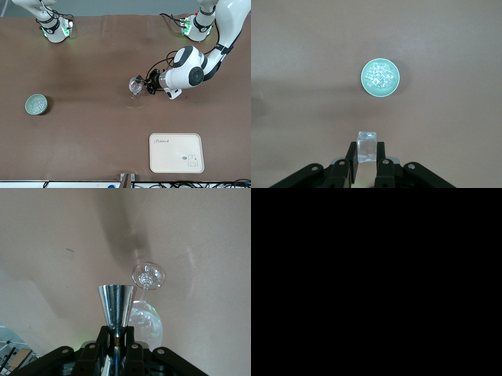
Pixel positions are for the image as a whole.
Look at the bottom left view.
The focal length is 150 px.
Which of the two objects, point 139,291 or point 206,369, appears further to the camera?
point 206,369

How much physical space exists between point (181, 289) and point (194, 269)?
0.177 ft

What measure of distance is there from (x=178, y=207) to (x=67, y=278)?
11.94 inches

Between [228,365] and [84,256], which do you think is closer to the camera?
[84,256]

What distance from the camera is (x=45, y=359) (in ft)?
0.33

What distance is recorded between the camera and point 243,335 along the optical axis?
1.200ft

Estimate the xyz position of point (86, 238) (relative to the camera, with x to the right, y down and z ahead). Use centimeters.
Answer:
(-8.2, -9.2, 31.2)

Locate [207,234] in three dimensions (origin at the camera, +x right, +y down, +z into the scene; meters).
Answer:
(0.134, -0.082, 0.251)

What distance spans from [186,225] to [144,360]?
22.7cm

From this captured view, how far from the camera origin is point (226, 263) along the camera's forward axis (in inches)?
10.73

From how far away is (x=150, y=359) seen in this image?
109 millimetres

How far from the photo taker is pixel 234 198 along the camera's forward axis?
0.21 m

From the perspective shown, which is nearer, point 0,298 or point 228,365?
point 228,365

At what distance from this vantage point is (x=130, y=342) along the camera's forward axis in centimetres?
12.7

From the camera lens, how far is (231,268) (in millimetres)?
276

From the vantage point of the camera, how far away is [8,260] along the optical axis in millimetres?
408

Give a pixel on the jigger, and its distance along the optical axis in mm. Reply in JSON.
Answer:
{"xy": [115, 305], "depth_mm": 139}

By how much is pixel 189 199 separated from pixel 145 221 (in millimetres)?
75
